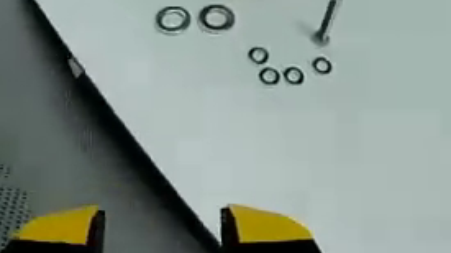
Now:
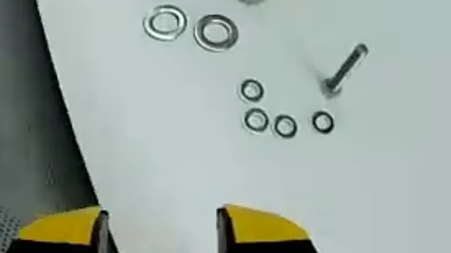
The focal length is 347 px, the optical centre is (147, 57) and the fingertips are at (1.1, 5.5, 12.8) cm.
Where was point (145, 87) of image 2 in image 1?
[170, 74]
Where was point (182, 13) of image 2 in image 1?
[184, 10]
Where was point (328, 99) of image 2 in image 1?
[321, 46]
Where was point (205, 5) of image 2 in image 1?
[201, 0]
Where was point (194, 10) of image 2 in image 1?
[193, 6]
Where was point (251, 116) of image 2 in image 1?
[264, 74]
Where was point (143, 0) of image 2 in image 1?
[146, 8]
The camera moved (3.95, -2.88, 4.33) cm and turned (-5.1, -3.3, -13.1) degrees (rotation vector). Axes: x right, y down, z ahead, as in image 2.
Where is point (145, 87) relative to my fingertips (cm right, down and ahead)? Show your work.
In image 1: (170, 74)
Lens distortion: small
With the camera's turn undone = (170, 74) rotated by (5.1, 3.3, 13.1) degrees = (189, 50)
Disparity in x = 189 - 145 = 44 px
Pixels from centre = 189 - 147 = 42 px
Depth = (focal length × move right - pixels from centre × move ahead) / disparity = (347 × 3.95 - 42 × 4.33) / 44 = (1370.65 - 181.86) / 44 = 1188.79 / 44 = 27.0 cm
Right of the camera = (x - centre x) × depth / focal length = (145 - 147) × 27.0 / 347 = -0.2 cm
Down from the camera = (y - centre y) × depth / focal length = (87 - 57) × 27.0 / 347 = 2.3 cm
Offset = (right, down, depth) - fingertips = (-0.2, 2.3, 27.0) - (1.1, 5.5, 12.8) = (-1.3, -3.2, 14.2) cm
Would the fingertips close on that exact spot? no
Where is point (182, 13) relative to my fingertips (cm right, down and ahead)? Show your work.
In image 1: (184, 10)
Lens distortion: small
With the camera's turn undone = (184, 10) rotated by (5.1, 3.3, 13.1) degrees = (218, -10)
Disparity in x = 218 - 182 = 36 px
Pixels from centre = 218 - 147 = 71 px
Depth = (focal length × move right - pixels from centre × move ahead) / disparity = (347 × 3.95 - 71 × 4.33) / 36 = (1370.65 - 307.43) / 36 = 1063.22 / 36 = 29.5 cm
Right of the camera = (x - centre x) × depth / focal length = (182 - 147) × 29.5 / 347 = 3.0 cm
Down from the camera = (y - centre y) × depth / focal length = (13 - 57) × 29.5 / 347 = -3.7 cm
Offset = (right, down, depth) - fingertips = (3.0, -3.7, 29.5) - (1.1, 5.5, 12.8) = (1.9, -9.2, 16.7) cm
Would the fingertips close on that exact spot? no
